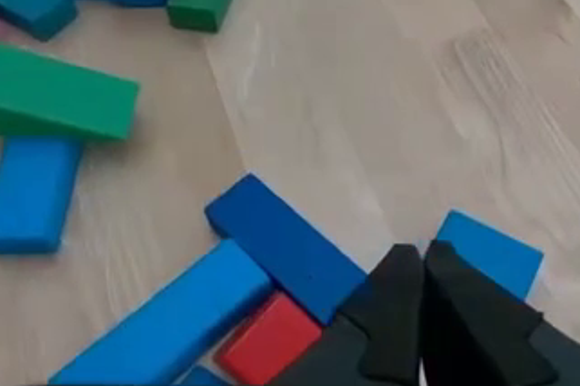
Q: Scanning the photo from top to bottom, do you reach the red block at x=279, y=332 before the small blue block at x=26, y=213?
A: no
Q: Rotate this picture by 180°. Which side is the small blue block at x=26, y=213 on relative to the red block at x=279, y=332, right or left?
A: right
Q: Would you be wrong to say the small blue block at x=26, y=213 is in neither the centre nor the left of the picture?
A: yes
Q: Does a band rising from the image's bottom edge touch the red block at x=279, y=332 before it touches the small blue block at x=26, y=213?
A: yes
